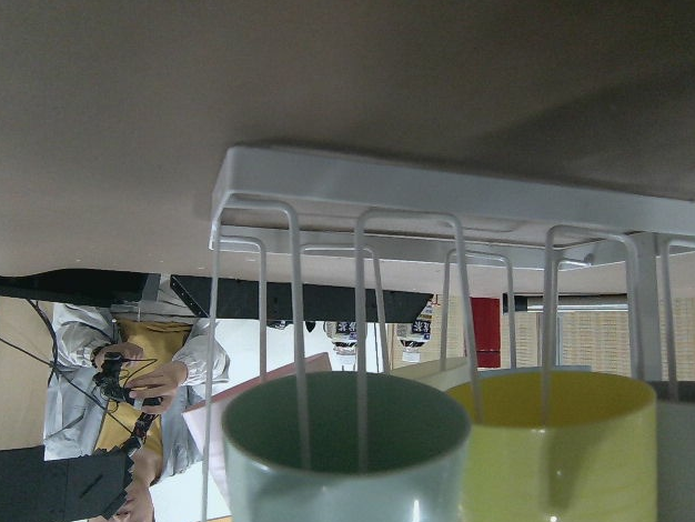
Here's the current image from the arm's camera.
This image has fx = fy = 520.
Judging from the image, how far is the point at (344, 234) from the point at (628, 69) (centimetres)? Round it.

Roughly 20 centimetres in a straight line.

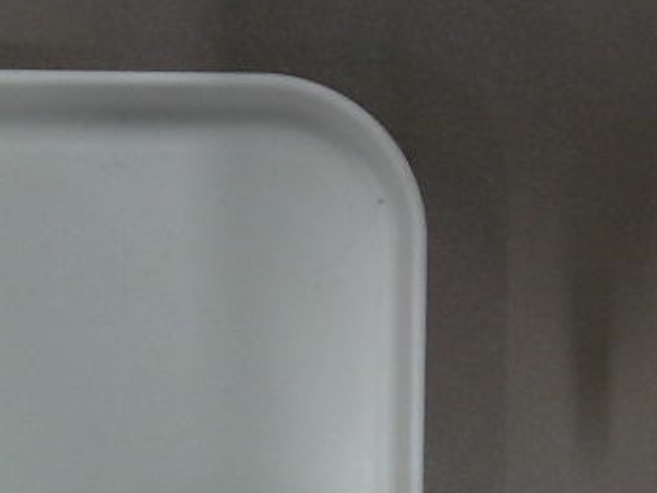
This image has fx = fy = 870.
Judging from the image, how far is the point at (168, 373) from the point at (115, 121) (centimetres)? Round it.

Roughly 6 centimetres in a straight line.

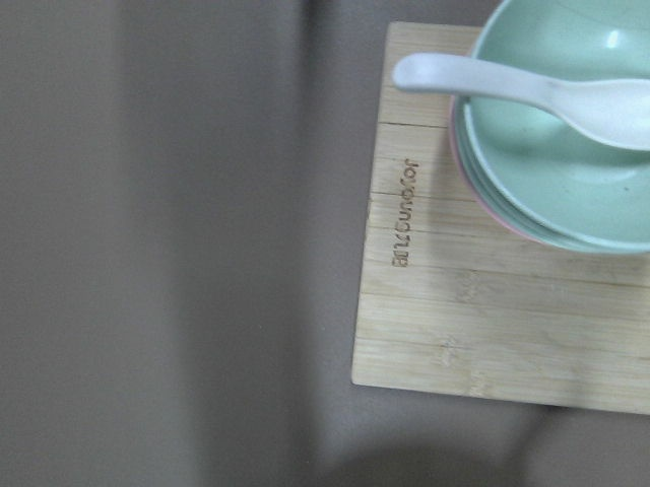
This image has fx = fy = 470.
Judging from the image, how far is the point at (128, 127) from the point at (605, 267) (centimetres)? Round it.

Roughly 33 centimetres in a straight line.

